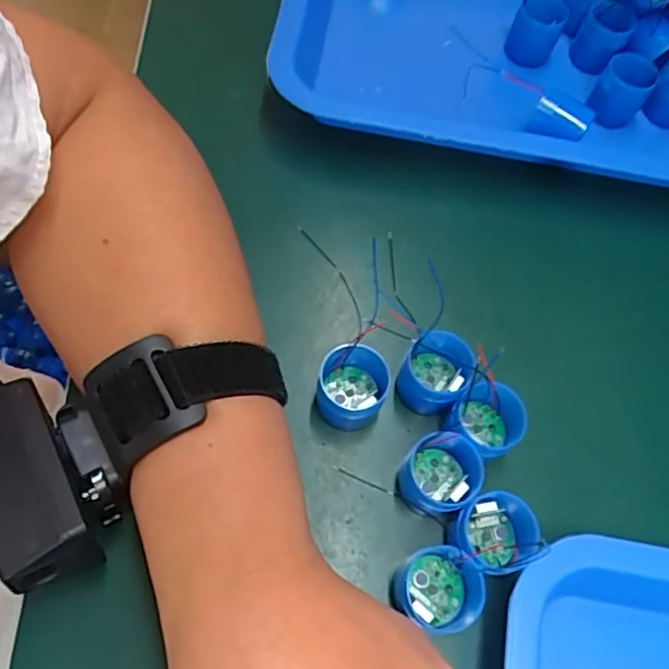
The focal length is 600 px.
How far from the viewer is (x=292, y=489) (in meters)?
0.205

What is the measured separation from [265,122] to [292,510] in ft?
0.693

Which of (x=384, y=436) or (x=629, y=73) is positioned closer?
(x=384, y=436)

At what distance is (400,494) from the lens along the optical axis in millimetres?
258

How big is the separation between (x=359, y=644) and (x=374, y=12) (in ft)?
1.213

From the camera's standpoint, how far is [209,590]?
18.0 centimetres

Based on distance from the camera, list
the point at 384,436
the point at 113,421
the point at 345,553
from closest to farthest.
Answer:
the point at 113,421 < the point at 345,553 < the point at 384,436

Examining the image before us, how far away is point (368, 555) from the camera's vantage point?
24.4 centimetres

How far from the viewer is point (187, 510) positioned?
18.9cm

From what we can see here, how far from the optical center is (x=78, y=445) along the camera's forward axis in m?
0.213

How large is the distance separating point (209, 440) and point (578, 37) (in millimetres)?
347

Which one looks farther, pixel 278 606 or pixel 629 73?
pixel 629 73

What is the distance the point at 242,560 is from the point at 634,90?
13.07 inches

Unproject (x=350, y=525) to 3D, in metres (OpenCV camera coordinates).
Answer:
(0.007, 0.079, 0.249)

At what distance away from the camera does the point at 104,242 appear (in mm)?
218

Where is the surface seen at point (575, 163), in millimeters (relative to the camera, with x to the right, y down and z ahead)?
(137, -96, 334)

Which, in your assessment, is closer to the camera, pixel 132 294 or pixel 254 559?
pixel 254 559

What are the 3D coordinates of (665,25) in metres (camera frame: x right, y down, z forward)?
(0.202, -0.188, 0.357)

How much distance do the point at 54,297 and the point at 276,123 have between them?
156 millimetres

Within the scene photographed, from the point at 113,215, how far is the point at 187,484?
0.099m

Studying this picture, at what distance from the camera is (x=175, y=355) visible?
0.205 meters

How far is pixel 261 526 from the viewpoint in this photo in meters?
0.190

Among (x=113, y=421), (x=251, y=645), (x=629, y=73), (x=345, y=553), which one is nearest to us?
(x=251, y=645)
